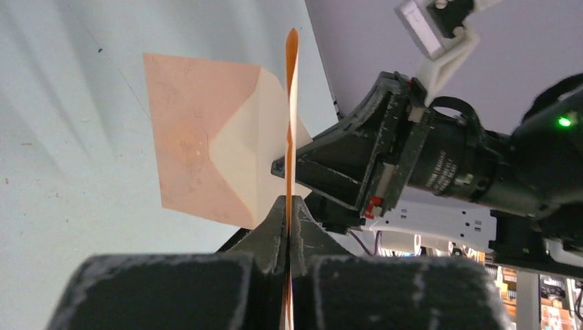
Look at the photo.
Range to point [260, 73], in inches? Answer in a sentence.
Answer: It's 9.1 inches away.
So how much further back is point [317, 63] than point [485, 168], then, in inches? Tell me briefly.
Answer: Something like 18.2 inches.
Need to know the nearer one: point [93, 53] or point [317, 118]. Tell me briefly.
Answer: Point [93, 53], it seems.
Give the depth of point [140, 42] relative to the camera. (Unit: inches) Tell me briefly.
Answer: 14.3 inches, roughly.
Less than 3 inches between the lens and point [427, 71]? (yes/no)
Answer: No.
